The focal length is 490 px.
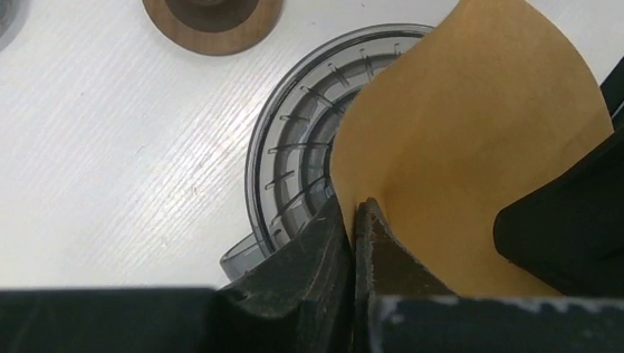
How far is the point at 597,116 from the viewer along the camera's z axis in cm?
13.0

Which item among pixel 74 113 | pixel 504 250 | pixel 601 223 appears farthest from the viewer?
pixel 74 113

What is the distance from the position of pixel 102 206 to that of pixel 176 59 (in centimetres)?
12.0

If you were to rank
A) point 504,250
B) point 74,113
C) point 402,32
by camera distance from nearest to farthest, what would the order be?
point 504,250 < point 402,32 < point 74,113

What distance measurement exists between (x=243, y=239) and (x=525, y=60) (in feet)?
0.920

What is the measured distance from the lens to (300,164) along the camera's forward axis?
1.199ft

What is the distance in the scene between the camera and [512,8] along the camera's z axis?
0.439 feet

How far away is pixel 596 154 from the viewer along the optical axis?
4.41 inches

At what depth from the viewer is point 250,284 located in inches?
3.32

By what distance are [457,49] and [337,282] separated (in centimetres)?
8.0

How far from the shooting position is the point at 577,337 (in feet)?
0.100

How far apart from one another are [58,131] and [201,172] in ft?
0.344

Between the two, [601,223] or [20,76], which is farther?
[20,76]

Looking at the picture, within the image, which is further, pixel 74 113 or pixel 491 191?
pixel 74 113

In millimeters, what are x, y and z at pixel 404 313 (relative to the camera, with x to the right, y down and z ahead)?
(6, 9, 33)

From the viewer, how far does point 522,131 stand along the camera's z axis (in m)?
0.137

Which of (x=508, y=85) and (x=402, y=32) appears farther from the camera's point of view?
(x=402, y=32)

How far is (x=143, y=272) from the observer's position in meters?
0.380

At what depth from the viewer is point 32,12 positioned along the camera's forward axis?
0.364 m

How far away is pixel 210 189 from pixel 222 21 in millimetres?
123

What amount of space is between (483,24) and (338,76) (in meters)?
0.226

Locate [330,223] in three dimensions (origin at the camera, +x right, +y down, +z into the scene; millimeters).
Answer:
(5, 11, 116)

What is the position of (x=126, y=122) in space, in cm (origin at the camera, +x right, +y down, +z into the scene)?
(-13.4, -4.0, 37.1)
